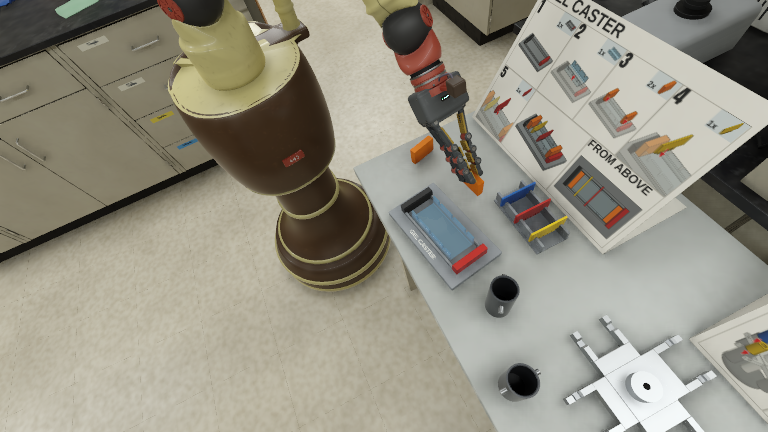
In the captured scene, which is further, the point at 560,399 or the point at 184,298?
the point at 184,298

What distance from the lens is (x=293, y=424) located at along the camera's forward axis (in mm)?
1348

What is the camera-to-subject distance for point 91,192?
184.9 centimetres

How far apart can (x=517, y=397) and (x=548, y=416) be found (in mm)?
102

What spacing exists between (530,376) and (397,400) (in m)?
0.97

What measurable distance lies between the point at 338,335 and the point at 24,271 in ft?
6.19

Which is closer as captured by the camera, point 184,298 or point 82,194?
point 184,298

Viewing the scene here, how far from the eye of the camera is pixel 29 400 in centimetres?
156.4

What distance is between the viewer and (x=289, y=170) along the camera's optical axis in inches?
38.25

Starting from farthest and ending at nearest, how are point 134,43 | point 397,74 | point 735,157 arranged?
point 397,74
point 134,43
point 735,157

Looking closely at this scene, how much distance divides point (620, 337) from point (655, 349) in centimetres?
4.8

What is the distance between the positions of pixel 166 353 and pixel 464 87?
1.73m

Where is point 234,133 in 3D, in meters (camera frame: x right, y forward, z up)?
(-0.355, 0.825, 0.196)

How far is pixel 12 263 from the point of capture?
1.99m

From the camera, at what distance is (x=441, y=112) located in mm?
605

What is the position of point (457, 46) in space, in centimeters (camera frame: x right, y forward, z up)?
(49.5, 234.2, 114.2)

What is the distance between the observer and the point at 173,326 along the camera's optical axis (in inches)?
64.39

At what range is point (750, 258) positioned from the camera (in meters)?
0.59

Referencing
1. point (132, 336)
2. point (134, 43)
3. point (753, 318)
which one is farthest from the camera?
point (132, 336)

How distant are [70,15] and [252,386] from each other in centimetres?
162.5

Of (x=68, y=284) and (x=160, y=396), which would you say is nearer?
(x=160, y=396)

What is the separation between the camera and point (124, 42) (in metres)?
1.41

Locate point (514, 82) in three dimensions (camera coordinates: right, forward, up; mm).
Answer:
(276, 734, 282)
